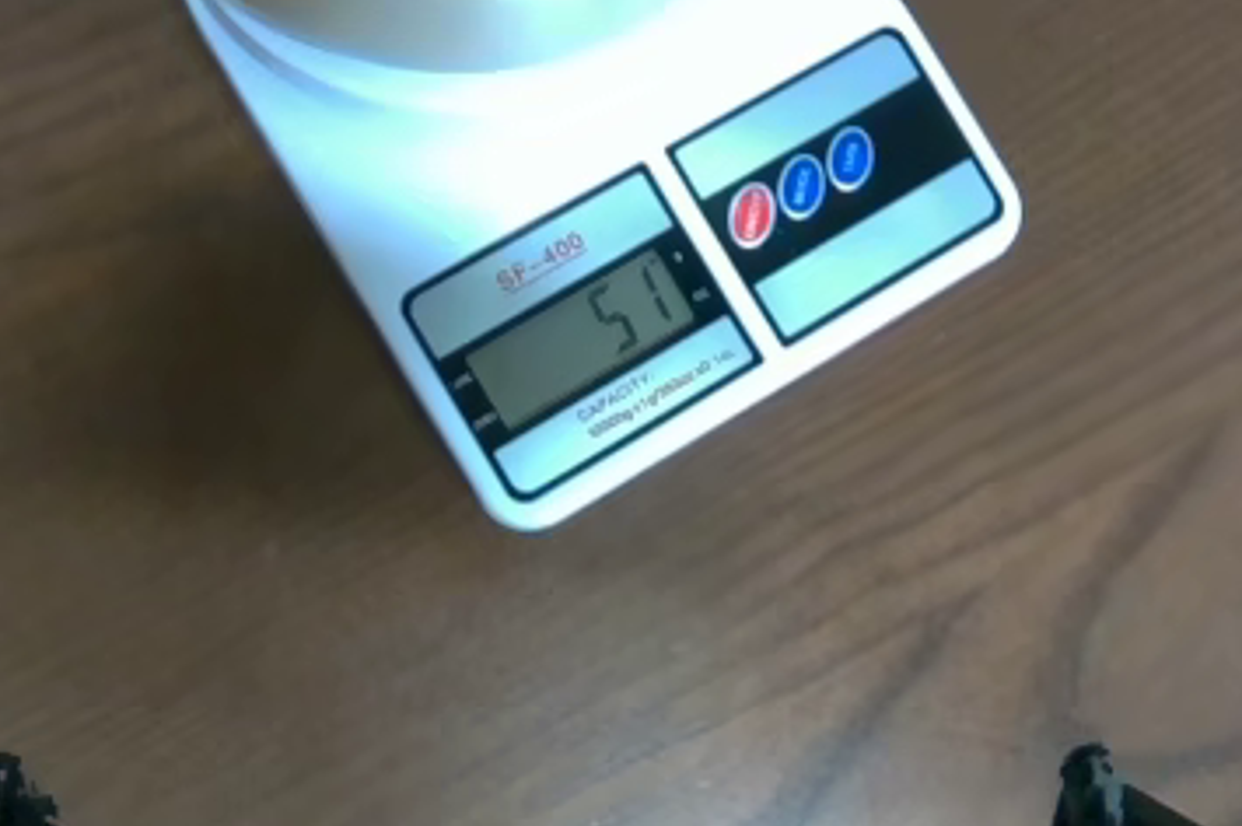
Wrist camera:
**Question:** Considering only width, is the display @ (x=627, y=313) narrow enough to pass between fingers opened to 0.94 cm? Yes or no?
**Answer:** No

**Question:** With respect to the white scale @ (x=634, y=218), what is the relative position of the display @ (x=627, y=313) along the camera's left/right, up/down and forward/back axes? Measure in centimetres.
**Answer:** Left 0.2 cm, then down 2.3 cm, then back 0.2 cm

